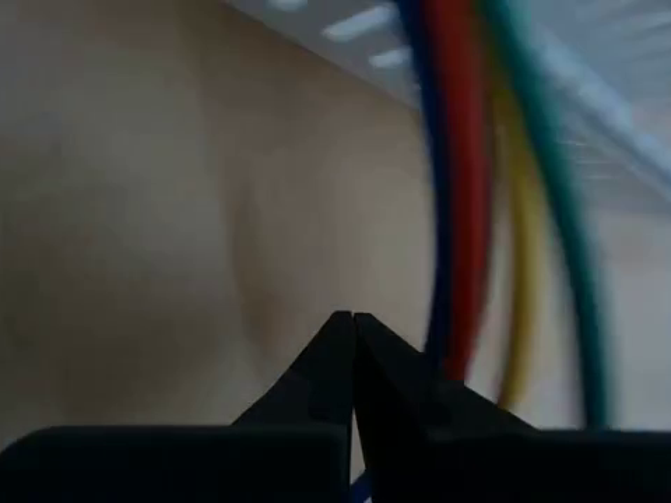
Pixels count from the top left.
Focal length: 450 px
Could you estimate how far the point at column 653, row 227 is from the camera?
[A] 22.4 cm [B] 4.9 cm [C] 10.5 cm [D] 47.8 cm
[A] 22.4 cm
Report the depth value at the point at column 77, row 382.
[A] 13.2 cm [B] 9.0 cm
[B] 9.0 cm
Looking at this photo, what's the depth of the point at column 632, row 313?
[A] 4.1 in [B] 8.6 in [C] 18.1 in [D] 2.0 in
[B] 8.6 in
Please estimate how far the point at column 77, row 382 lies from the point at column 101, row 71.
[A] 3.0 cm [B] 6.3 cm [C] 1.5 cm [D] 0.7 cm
[B] 6.3 cm
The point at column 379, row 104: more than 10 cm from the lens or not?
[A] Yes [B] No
[A] Yes
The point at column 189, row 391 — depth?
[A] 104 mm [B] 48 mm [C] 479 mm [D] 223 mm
[A] 104 mm
